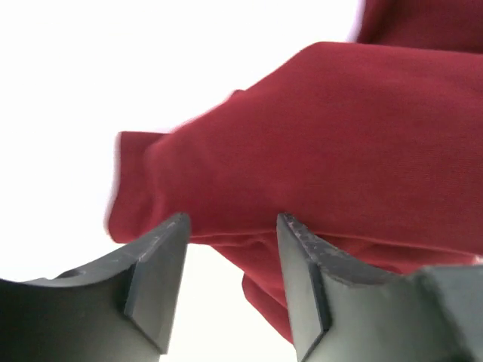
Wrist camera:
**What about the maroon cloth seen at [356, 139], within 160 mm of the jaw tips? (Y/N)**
Y

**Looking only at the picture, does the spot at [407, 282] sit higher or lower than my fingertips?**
lower

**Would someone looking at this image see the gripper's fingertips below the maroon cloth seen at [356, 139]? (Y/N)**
Y

